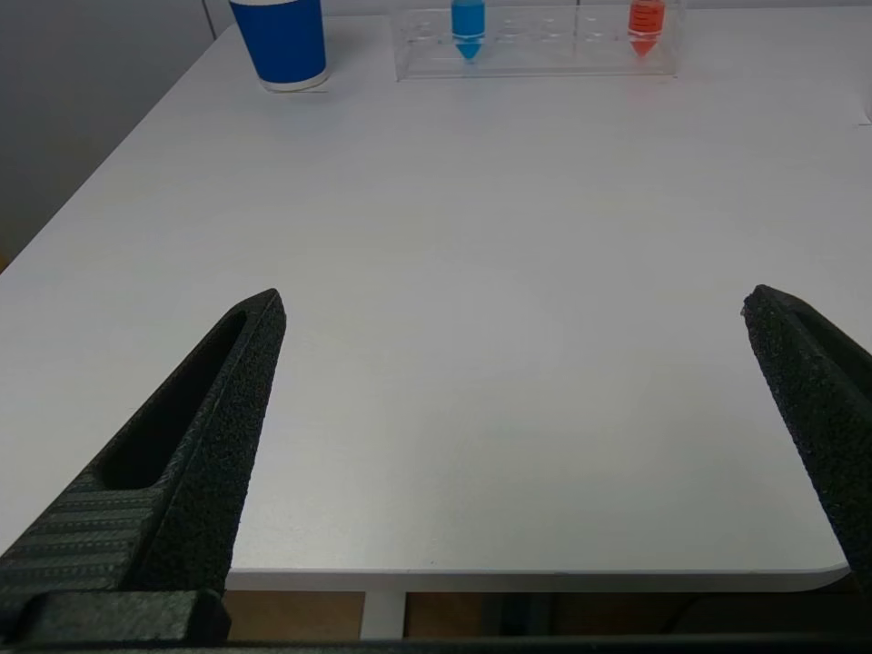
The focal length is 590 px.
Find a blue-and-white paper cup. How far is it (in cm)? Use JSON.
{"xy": [293, 46], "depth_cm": 46.6}
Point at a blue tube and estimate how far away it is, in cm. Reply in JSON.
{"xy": [467, 44], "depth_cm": 49.4}
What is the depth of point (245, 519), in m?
0.230
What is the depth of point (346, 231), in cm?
36.4
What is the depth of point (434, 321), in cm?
30.6
